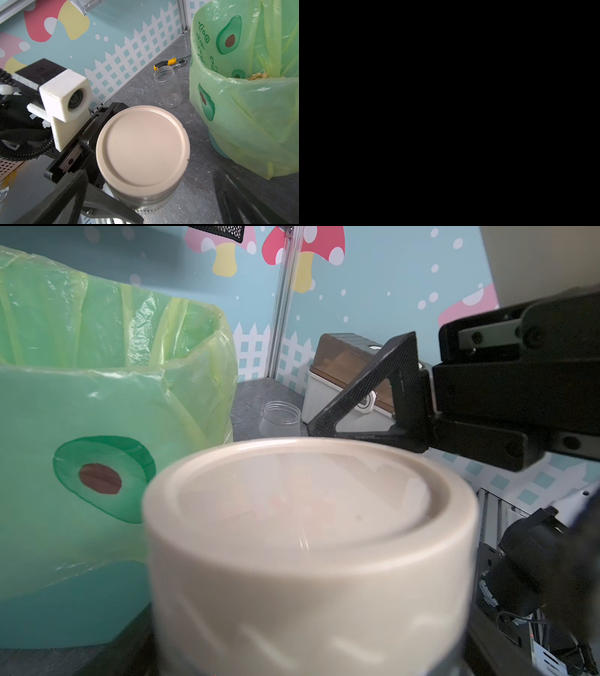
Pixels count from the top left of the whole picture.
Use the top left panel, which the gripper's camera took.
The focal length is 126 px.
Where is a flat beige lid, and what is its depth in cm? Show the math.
Location: (142, 147)
Endpoints: (102, 129), (180, 180)
Span in the image = sqrt((180 - 102)^2 + (180 - 129)^2) = 93 px
True span: about 7.7 cm
Distance = focal length * true span / span in the image = 126 * 7.7 / 93 = 10.4 cm
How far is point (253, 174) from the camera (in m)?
0.274
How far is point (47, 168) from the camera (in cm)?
12.6
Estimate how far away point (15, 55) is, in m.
0.449
